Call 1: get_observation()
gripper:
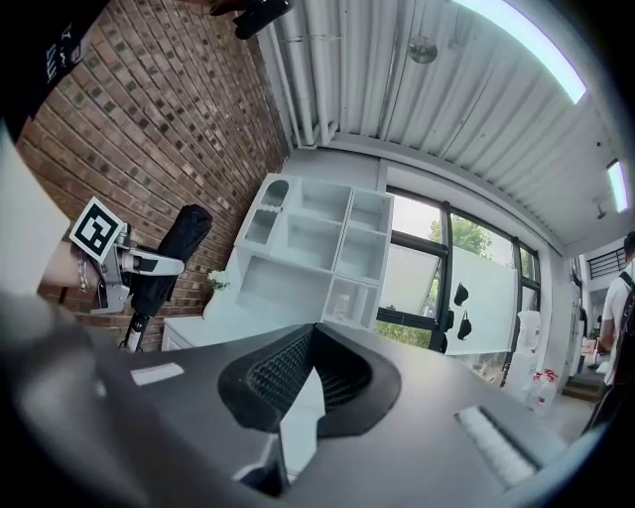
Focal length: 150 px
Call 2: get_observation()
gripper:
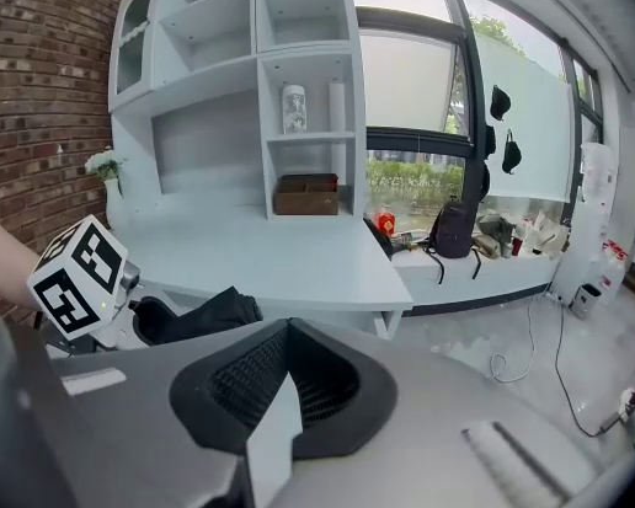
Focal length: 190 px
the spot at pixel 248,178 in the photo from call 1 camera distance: 42 inches
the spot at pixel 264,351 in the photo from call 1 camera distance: 3 inches
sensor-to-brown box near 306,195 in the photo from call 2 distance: 21 inches
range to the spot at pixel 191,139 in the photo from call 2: 26 inches
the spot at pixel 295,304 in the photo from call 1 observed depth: 43 inches
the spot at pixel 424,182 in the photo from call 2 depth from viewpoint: 49 inches
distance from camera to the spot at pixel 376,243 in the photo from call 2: 16 inches
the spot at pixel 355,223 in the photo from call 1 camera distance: 46 inches
